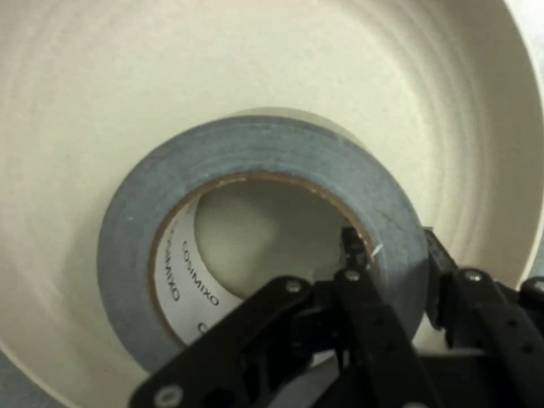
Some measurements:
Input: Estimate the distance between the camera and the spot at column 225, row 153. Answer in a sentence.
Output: In this image, the depth of the spot at column 225, row 153 is roughly 13.9 centimetres.
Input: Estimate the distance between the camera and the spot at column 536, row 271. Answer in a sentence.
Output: In this image, the depth of the spot at column 536, row 271 is roughly 21.0 centimetres.
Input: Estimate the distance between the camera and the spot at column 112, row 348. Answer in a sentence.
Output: In this image, the depth of the spot at column 112, row 348 is roughly 21.1 centimetres.
